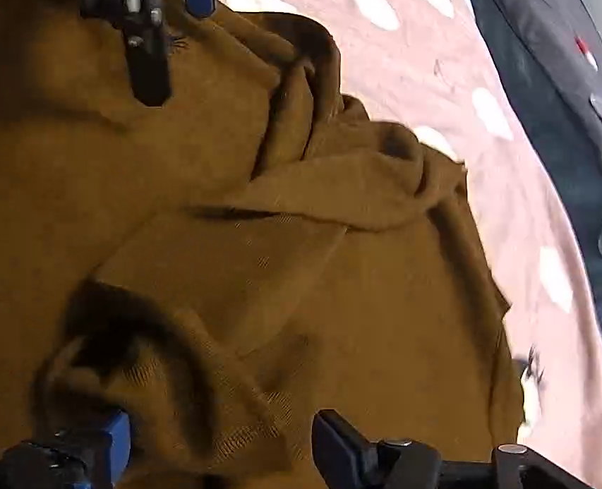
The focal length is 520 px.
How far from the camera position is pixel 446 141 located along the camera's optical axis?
45.1 centimetres

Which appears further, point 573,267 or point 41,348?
point 573,267

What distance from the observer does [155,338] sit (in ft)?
0.566

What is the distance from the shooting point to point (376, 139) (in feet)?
1.098

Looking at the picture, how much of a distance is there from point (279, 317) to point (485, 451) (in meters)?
0.159

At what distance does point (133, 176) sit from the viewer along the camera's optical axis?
21.7 cm

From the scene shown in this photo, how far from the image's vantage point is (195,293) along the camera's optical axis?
0.657ft

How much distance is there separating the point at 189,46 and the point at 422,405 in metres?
0.232

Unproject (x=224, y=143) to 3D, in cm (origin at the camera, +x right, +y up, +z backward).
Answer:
(-3.8, 5.1, -26.2)

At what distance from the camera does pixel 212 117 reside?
10.50 inches

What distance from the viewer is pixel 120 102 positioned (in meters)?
0.230

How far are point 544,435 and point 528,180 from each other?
29.1cm

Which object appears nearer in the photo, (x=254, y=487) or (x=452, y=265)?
(x=254, y=487)

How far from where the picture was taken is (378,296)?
27.1 centimetres

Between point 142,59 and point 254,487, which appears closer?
point 254,487

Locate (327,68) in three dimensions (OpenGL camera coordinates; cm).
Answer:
(1.9, 11.4, -32.8)

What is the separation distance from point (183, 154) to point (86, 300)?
0.300 ft

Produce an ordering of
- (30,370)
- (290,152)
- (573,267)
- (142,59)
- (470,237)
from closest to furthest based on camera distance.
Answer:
(30,370), (142,59), (290,152), (470,237), (573,267)

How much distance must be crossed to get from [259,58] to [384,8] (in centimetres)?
26.1

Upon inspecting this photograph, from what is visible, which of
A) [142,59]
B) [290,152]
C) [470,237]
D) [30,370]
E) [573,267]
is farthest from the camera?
[573,267]

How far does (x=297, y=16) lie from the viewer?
349 mm

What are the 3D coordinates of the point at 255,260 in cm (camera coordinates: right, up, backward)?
(-1.9, -0.7, -22.2)

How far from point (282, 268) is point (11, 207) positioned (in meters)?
0.113
